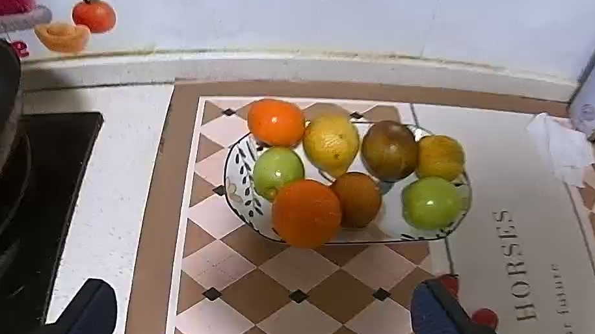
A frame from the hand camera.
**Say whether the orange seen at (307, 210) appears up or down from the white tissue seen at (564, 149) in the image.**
down

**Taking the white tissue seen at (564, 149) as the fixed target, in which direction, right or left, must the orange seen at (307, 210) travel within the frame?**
right

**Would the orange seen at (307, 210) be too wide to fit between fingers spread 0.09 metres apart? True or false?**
false

